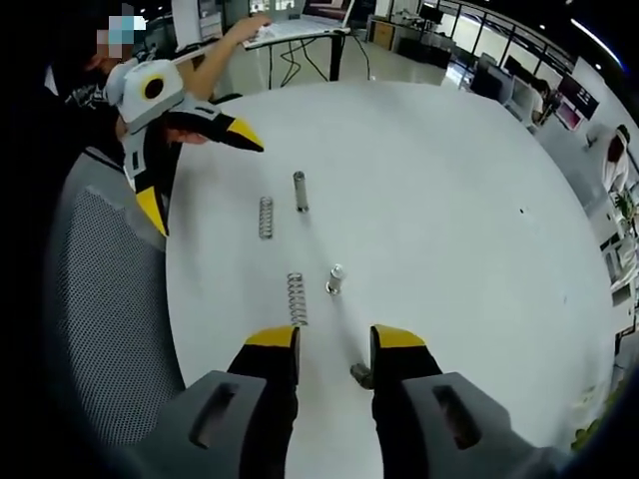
> Give the depth of the surface at <333, 105> relative to the camera. I need it in centimetres. Round it.
38 centimeters
> Give the depth of the surface at <301, 311> relative to the camera. I need it in centimetres. Round it.
20 centimeters
> Give the depth of the surface at <337, 409> relative to the camera. I need it in centimetres. Round it.
15 centimeters
